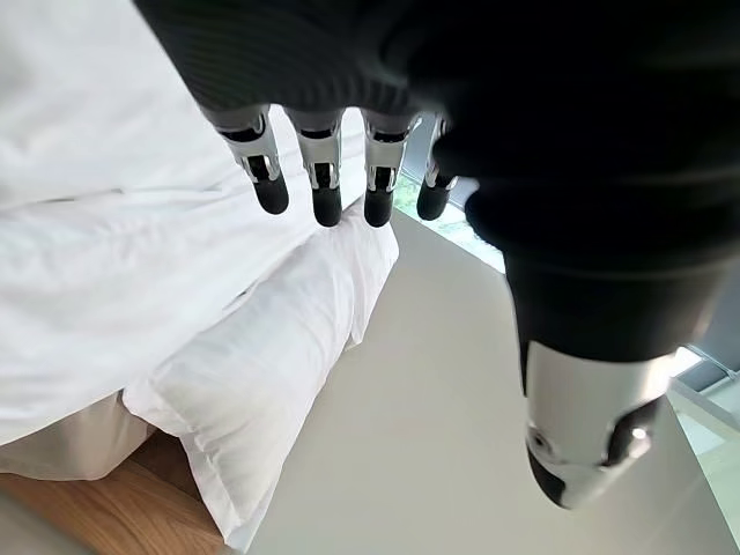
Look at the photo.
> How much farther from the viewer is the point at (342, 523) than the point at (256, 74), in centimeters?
61.4
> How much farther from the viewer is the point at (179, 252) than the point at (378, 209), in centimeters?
13.9
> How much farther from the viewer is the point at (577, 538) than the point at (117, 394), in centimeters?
46.3
